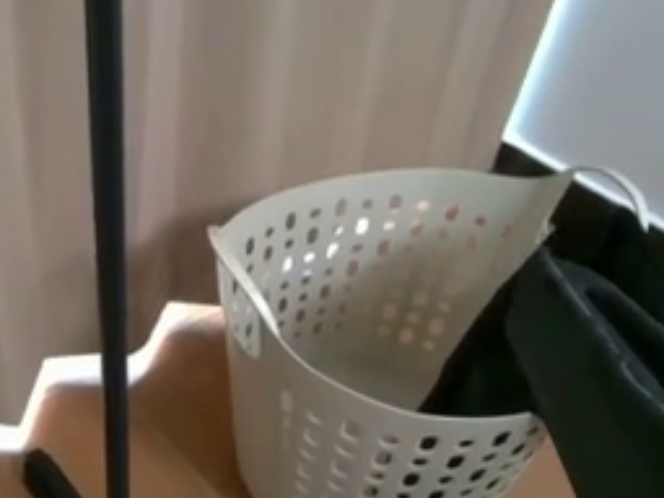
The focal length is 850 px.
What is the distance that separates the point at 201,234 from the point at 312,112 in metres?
0.218

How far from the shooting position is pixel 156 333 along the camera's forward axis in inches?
47.68

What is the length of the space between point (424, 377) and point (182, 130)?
474 mm

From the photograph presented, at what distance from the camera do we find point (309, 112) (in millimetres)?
1158

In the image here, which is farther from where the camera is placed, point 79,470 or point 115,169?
point 79,470

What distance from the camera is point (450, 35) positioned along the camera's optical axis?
1.304 meters

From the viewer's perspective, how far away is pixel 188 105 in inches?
39.53

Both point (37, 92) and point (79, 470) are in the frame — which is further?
point (79, 470)

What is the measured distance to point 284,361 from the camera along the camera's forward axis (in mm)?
786

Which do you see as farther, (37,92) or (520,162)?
(520,162)

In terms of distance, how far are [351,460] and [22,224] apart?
1.498ft

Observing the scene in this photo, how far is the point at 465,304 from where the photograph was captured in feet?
3.756

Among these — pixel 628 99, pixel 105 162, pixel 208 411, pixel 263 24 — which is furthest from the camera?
pixel 628 99

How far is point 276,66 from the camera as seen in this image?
3.414 ft

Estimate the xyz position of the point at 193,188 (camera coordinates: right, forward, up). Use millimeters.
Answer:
(-182, 1097, 80)

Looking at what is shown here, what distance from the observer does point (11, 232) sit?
904 mm

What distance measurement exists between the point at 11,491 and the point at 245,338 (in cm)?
40.8

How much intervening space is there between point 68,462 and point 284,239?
0.400 meters

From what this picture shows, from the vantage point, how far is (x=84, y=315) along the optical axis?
3.595ft

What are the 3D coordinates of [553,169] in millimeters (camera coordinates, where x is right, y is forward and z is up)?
(359, 1562, 130)

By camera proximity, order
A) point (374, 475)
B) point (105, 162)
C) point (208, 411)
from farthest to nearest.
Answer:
point (208, 411) > point (374, 475) > point (105, 162)

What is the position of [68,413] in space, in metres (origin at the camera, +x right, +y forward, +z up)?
(-0.359, 1.106, -0.224)

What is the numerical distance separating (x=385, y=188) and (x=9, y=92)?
466 mm
